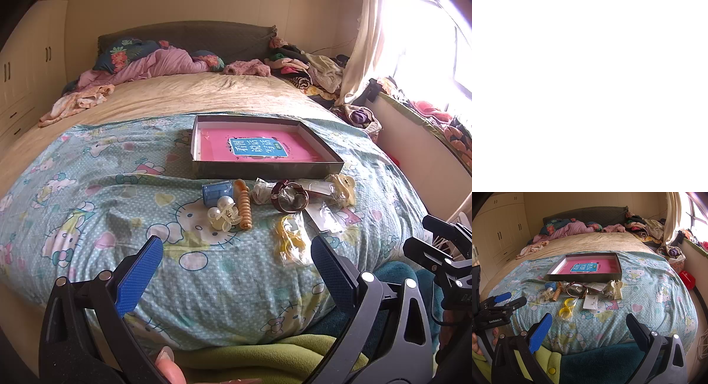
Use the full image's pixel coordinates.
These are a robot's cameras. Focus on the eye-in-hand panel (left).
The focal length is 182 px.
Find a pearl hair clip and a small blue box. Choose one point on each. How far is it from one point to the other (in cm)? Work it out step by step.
Pearl hair clip: at (223, 213), depth ~ 23.2 cm
Small blue box: at (216, 192), depth ~ 25.2 cm
Offset in the image plane ~ 2.8 cm
Depth offset = 25.2 - 23.2 = 2.0 cm
Distance = sqrt(offset in the image plane**2 + depth offset**2) = sqrt(2.8**2 + 2.0**2) = 3.4 cm
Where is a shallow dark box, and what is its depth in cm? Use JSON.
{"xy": [267, 170], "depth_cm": 30.3}
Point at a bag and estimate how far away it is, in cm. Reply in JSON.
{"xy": [290, 241], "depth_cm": 22.9}
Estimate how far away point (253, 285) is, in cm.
19.3
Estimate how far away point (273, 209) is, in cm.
28.0
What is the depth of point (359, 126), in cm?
128.5
